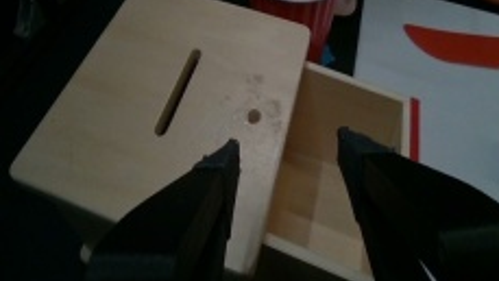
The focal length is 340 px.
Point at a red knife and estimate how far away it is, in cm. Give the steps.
Position in the image: (489, 51)
Opposite edges: (475, 63), (479, 35)
Apparent span = sqrt((479 - 475)^2 + (63 - 35)^2) = 28 px
True span ≈ 3.1 cm
Depth = focal length * true span / apparent span = 340 * 3.1 / 28 = 37.6 cm
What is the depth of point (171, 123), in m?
0.195
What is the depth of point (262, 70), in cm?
21.6
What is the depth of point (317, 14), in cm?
26.6
